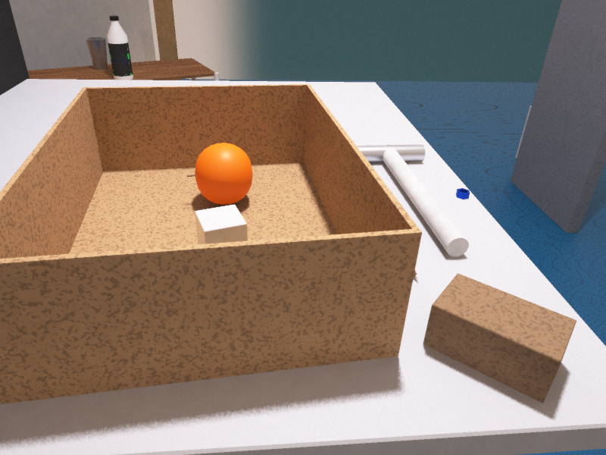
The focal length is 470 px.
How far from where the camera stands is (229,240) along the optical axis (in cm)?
47.5

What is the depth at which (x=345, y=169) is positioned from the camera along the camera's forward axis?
489 millimetres

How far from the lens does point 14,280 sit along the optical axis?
288 millimetres

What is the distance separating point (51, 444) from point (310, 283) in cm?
20.2

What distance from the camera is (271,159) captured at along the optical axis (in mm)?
705

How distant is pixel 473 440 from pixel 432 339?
3.31 inches

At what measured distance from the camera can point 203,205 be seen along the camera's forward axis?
1.939 feet

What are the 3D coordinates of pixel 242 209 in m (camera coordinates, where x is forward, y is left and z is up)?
(0.586, 0.076, 0.022)

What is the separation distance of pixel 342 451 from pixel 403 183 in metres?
0.394

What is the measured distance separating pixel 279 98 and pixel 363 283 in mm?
395

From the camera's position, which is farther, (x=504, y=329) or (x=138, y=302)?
(x=504, y=329)

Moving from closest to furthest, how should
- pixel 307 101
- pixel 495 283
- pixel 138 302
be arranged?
1. pixel 138 302
2. pixel 495 283
3. pixel 307 101

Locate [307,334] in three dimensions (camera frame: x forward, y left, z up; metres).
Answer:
(0.356, -0.003, -0.081)

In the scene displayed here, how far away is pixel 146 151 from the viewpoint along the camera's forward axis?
2.177 ft

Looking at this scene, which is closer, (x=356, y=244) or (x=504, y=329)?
(x=356, y=244)

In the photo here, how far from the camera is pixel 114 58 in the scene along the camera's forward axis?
1.692 m

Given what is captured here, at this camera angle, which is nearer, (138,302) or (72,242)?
(138,302)

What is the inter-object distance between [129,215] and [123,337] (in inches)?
10.56

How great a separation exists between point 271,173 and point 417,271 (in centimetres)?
28.0

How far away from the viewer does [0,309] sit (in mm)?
296

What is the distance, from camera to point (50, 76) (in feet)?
5.718

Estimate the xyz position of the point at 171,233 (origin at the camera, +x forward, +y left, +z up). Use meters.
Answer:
(0.534, 0.149, -0.006)

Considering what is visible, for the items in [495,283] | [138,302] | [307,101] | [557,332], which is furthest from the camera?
[307,101]
